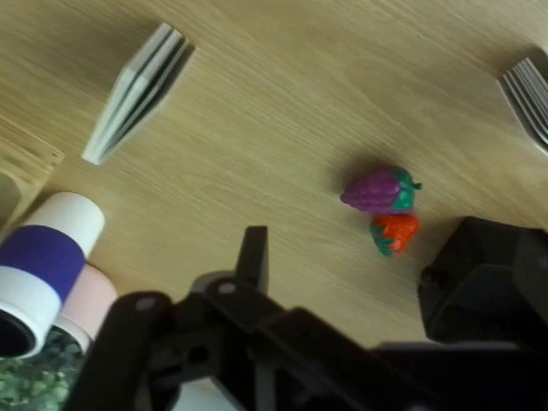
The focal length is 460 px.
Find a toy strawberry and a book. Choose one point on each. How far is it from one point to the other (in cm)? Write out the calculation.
Toy strawberry: pixel (394, 228), depth ~ 47.5 cm
Book: pixel (152, 69), depth ~ 33.1 cm
Difference in the image plane ~ 23.8 cm
Depth difference = 47.5 - 33.1 = 14.4 cm
Distance = sqrt(difference in the image plane**2 + depth difference**2) = sqrt(23.8**2 + 14.4**2) = 27.8 cm
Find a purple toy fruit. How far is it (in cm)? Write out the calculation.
Location: (380, 194)
Edge pixels: (380, 214), (381, 169)
Size in pixels = sqrt((381 - 380)**2 + (214 - 169)**2) = 45 px
True size ~ 4.4 cm
Distance = focal length * true size / size in pixels = 460 * 4.4 / 45 = 45.0 cm
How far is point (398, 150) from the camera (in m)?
0.45
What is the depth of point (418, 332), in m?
0.63
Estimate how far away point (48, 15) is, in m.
0.40
